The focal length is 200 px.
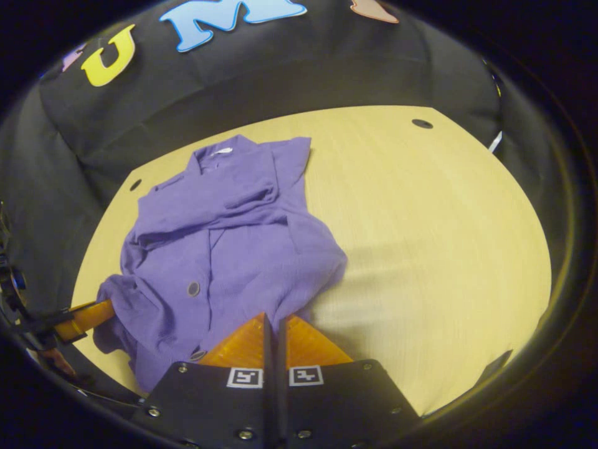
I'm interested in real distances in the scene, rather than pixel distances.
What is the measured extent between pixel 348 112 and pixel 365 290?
48.5 centimetres

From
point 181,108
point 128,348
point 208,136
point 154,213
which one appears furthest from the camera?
point 208,136

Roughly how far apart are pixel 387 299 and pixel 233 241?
0.200 m

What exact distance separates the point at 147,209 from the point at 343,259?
343mm

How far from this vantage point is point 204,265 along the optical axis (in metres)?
0.232

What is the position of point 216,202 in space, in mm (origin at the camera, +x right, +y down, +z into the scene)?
(-113, -35, 257)

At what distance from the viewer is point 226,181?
0.303 m

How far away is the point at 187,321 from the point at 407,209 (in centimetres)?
32.0

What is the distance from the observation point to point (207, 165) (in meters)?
0.393

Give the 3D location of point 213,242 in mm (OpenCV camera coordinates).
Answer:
(-115, 27, 252)

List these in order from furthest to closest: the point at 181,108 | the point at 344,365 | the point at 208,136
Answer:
the point at 208,136 → the point at 181,108 → the point at 344,365

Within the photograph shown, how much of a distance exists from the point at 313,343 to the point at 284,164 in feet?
0.929

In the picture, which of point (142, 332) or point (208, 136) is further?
point (208, 136)

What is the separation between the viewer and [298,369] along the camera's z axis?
67mm

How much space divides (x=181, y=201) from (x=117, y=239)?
255mm

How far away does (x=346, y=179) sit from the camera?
29.1cm

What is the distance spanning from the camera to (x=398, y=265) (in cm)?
19.5

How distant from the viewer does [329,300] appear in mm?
189

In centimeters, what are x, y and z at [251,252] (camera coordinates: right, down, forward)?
(-5.7, 3.9, 23.3)

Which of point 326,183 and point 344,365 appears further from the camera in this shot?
point 326,183

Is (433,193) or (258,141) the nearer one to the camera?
(433,193)

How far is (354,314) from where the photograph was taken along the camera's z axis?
0.573 ft

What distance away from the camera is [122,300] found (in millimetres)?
170
